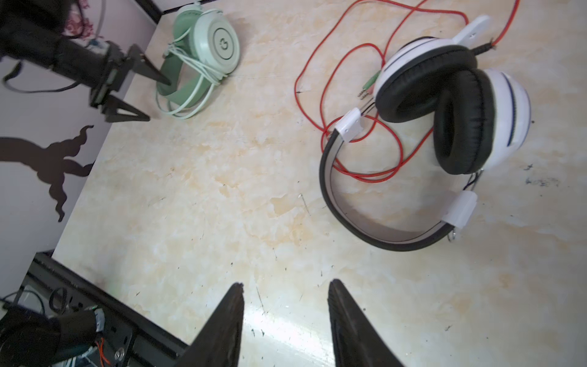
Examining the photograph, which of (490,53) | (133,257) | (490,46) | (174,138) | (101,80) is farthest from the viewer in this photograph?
(174,138)

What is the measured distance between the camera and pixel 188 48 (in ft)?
1.365

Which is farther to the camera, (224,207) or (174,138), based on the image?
(174,138)

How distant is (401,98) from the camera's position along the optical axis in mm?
233

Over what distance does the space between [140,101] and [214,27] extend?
312 mm

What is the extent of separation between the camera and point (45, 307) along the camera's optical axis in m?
0.435

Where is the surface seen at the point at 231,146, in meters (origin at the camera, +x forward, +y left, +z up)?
(0.391, 0.100, 0.049)

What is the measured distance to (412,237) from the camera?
0.248 meters

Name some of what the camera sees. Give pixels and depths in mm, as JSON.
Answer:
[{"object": "white black-padded headphones", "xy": [444, 105], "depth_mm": 232}]

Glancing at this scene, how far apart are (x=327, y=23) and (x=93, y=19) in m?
0.637

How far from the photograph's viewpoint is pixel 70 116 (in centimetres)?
54.3

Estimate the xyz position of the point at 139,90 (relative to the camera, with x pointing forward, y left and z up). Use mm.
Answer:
(568, 401, 214)

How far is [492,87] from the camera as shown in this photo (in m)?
0.178

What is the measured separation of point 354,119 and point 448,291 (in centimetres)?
20.6

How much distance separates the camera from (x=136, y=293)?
36.8 centimetres

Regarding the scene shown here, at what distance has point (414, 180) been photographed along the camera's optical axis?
0.266 meters

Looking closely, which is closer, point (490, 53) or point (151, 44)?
point (490, 53)

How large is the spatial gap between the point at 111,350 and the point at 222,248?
0.238 m
